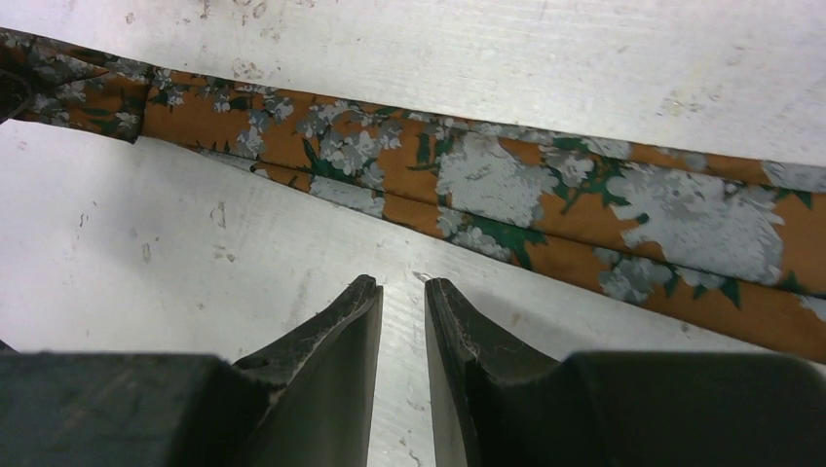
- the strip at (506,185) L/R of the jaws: right
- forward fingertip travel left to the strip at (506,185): 1.5 inches
